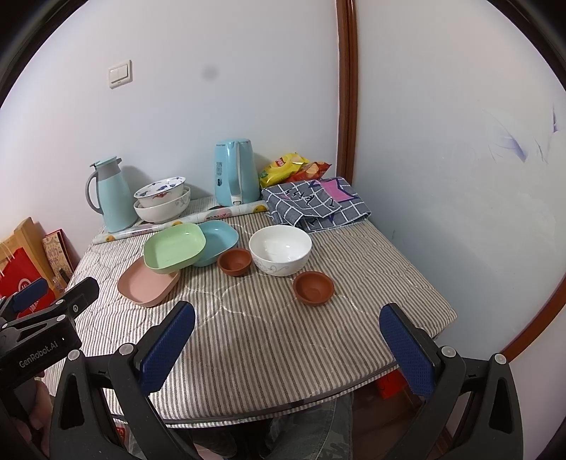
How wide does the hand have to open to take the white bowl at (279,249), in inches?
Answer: ~4.7 inches
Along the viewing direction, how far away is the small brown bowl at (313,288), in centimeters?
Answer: ~39.8 centimeters
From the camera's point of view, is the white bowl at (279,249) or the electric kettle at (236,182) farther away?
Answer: the electric kettle
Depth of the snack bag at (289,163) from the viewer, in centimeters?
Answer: ~69.5 centimeters
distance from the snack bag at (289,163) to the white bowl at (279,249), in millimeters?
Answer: ~359 millimeters
